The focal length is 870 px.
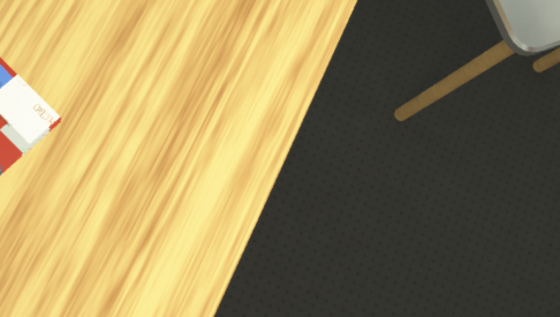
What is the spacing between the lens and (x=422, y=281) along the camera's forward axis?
179.4 centimetres

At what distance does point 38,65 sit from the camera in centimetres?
71.5

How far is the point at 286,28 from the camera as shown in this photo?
79.6 cm

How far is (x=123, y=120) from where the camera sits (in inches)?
28.63

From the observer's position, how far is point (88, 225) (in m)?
0.70

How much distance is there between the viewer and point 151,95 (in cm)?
74.0

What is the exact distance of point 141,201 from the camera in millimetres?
716
